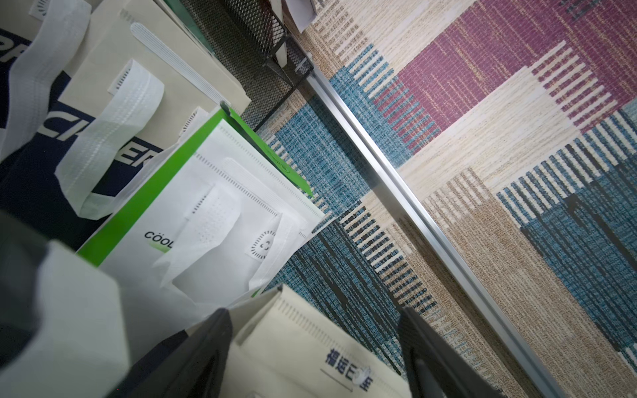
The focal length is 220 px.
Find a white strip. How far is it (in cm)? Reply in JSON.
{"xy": [127, 113], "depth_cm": 16.3}
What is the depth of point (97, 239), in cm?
15.1
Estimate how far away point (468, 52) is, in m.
0.39
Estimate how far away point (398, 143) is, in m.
0.43
